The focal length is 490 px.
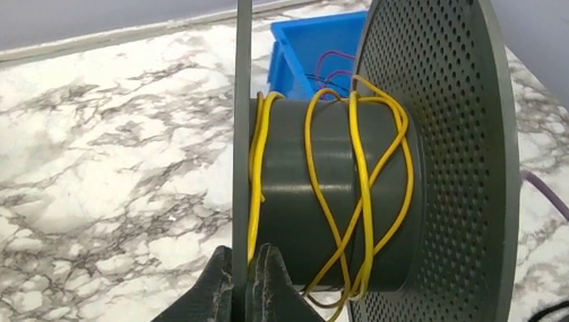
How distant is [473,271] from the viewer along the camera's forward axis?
132 mm

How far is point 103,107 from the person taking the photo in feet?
2.138

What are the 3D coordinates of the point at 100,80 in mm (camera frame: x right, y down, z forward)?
(-255, -110, 679)

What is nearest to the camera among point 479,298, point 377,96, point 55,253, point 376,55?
point 479,298

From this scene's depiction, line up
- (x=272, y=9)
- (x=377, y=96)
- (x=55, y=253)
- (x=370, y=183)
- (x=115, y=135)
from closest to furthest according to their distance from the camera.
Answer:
(x=370, y=183)
(x=377, y=96)
(x=55, y=253)
(x=115, y=135)
(x=272, y=9)

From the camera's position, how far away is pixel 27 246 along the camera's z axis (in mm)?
523

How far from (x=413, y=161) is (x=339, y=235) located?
3.5cm

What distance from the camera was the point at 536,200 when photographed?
67.6cm

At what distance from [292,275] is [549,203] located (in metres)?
0.622

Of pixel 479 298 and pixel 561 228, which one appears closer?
pixel 479 298

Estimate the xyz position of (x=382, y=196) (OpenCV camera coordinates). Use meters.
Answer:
(0.033, 0.012, 0.164)

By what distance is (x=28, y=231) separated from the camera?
53.5 centimetres

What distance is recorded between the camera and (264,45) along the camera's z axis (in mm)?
771

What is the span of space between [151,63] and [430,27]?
1.984ft

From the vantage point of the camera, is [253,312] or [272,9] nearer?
[253,312]

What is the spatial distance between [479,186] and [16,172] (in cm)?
57.9

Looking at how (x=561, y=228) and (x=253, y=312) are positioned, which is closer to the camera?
(x=253, y=312)

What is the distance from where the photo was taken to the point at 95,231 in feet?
1.798

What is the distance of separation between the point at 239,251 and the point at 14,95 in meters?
0.643

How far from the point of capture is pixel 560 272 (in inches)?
24.12

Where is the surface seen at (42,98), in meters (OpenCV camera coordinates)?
(-0.321, -0.082, 0.646)

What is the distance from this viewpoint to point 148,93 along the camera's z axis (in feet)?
2.230
